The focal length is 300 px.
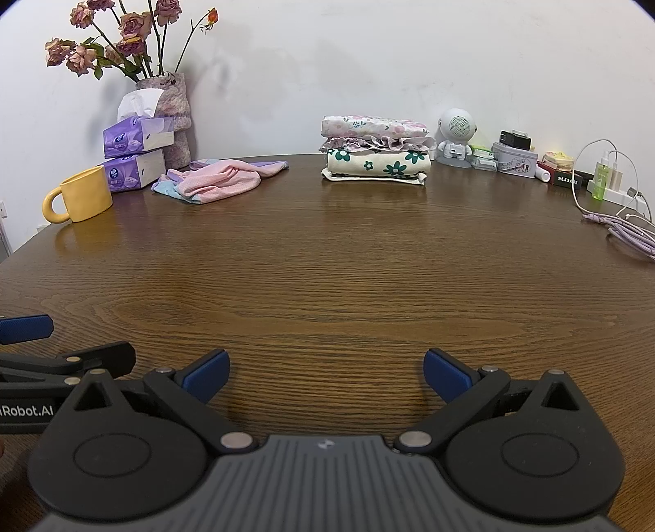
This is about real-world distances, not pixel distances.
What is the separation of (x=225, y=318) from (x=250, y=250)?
98 millimetres

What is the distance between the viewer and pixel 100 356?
4.70 inches

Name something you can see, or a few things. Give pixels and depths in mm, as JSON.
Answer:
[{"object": "yellow mug", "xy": [80, 199], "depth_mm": 384}, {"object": "wooden table", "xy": [327, 278], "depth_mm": 243}]

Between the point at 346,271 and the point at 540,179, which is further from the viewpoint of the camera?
the point at 540,179

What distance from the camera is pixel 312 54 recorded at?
56.1 cm

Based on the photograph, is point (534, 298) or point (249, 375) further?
point (534, 298)

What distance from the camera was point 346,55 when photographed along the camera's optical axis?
55.6cm

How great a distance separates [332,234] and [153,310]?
18.5 centimetres

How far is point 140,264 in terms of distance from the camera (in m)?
0.269

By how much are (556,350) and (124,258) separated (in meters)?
0.406

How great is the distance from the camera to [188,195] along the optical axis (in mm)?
391

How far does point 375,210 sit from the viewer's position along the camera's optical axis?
36.2 cm

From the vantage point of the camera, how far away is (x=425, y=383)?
15.6 cm

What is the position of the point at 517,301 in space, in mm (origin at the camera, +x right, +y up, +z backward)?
(153, -20, -211)

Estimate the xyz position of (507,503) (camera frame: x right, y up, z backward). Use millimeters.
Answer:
(29, -37, -33)

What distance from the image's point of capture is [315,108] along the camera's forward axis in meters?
0.631

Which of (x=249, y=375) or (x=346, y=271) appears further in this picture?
(x=346, y=271)

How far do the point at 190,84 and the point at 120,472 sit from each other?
833mm
